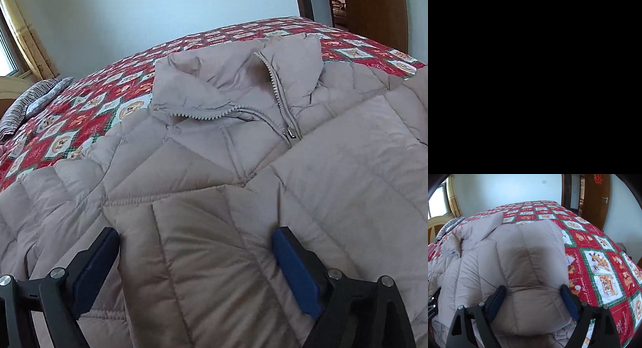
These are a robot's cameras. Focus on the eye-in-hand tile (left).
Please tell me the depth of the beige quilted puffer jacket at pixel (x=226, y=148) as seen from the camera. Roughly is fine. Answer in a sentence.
The beige quilted puffer jacket at pixel (x=226, y=148) sits about 18 cm away.

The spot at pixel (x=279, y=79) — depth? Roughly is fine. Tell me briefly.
Roughly 21 cm.

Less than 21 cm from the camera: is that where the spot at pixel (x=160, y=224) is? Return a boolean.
True

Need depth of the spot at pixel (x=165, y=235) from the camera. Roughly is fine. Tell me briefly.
Somewhere near 11 cm.

